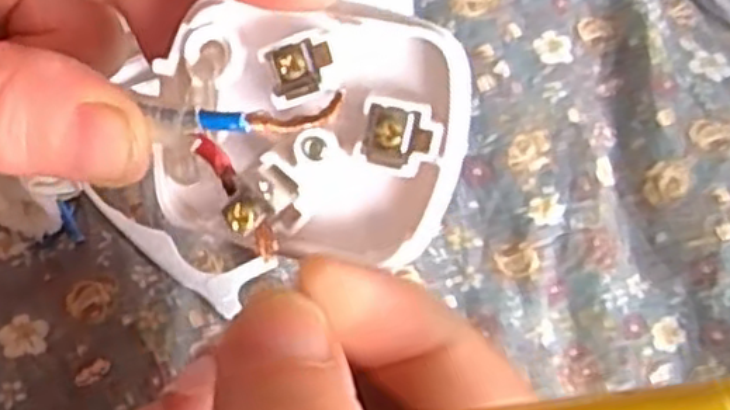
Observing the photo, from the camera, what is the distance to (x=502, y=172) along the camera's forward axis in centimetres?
26.2

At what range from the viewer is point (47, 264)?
21.9cm

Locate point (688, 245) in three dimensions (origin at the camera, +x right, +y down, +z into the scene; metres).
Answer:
(0.084, 0.011, 0.264)

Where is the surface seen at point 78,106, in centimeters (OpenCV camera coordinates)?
(-4.9, -1.7, 14.5)

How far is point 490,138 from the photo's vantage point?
0.866 ft

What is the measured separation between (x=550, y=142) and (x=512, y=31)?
0.036 m

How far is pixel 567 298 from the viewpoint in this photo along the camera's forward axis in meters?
0.256

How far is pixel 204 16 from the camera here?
5.90 inches

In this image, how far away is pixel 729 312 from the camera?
257 mm

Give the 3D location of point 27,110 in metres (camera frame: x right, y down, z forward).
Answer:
(-0.057, -0.016, 0.144)

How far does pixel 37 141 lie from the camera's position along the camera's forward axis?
0.479 feet

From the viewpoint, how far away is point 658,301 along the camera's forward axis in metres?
0.264

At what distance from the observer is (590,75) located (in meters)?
0.284
